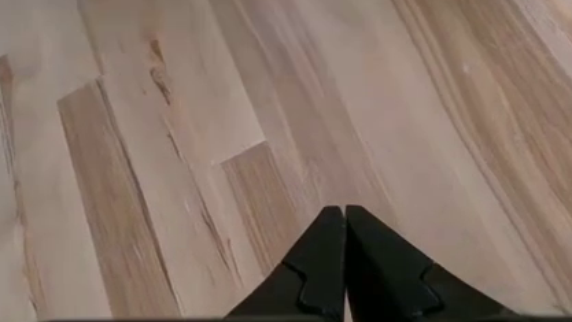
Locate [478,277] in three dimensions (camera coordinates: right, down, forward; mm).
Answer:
(96, 58, 220)

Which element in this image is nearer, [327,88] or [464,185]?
[464,185]

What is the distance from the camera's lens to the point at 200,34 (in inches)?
11.72

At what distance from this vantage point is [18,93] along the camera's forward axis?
33.5 centimetres

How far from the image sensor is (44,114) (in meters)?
0.323

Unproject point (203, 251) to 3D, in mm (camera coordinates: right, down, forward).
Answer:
(-48, 53, 266)

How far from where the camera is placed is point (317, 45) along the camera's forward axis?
10.68 inches

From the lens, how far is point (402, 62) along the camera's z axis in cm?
25.3

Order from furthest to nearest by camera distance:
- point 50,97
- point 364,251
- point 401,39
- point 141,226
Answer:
point 50,97 > point 141,226 > point 401,39 > point 364,251

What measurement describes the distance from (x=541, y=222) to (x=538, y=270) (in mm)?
23

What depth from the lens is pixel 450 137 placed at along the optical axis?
237 mm

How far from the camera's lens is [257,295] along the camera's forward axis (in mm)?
64

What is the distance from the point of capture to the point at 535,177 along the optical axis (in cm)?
22.1

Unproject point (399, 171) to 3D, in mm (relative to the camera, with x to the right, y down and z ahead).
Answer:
(63, 6, 241)

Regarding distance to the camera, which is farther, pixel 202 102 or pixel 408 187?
pixel 202 102

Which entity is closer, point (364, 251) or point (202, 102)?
point (364, 251)

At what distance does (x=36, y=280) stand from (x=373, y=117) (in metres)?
0.240

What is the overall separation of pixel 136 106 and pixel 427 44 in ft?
0.626

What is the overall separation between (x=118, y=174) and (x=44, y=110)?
0.276 feet

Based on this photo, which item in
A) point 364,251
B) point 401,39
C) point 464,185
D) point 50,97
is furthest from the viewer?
point 50,97

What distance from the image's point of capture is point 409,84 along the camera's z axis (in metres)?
0.250

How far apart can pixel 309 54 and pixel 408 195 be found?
10.4 cm
